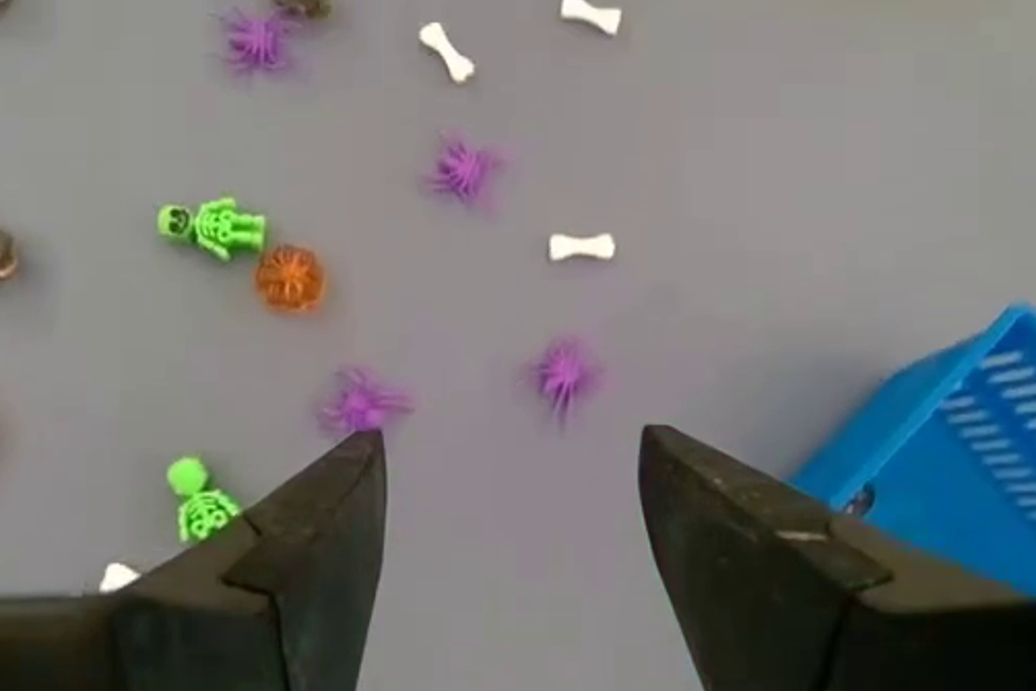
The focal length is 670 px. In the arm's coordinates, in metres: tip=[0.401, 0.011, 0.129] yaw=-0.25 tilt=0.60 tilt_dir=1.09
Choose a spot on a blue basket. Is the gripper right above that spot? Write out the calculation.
Blue basket: pixel (975, 442)
Going straight down, the gripper lands at: (422, 493)
Offset right in the picture ≈ 0.220 m
Offset up in the picture ≈ 0.020 m
Picture right, in the arm's axes = (cos(yaw), sin(yaw)) = (cos(-0.25), sin(-0.25)) = (0.969, -0.247)
Picture up, in the arm's axes = (-sin(yaw), cos(yaw)) = (0.247, 0.969)
Move = offset right × picture right + offset up × picture up = 0.220 × (0.969, -0.247) + 0.020 × (0.247, 0.969) = (0.218, -0.035) m
New position = tip + move = (0.401, 0.011) + (0.218, -0.035) = (0.619, -0.024) m
Distance to move = √(0.218² + (-0.035)²) = 0.221 m
Lined up (within 0.02 m)? 0.221 ≥ 0.02, so no
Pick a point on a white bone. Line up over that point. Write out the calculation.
White bone: pixel (434, 38)
Going straight down, the gripper lands at: (422, 493)
Offset right in the picture ≈ 0.001 m
Offset up in the picture ≈ 0.173 m
Picture right, in the arm's axes = (cos(yaw), sin(yaw)) = (cos(-0.25), sin(-0.25)) = (0.969, -0.247)
Picture up, in the arm's axes = (-sin(yaw), cos(yaw)) = (0.247, 0.969)
Move = offset right × picture right + offset up × picture up = 0.001 × (0.969, -0.247) + 0.173 × (0.247, 0.969) = (0.044, 0.167) m
New position = tip + move = (0.401, 0.011) + (0.044, 0.167) = (0.445, 0.178) m
Distance to move = √(0.044² + 0.167²) = 0.173 m
Lined up to begin with (within 0.02 m)? 0.173 ≥ 0.02, so no
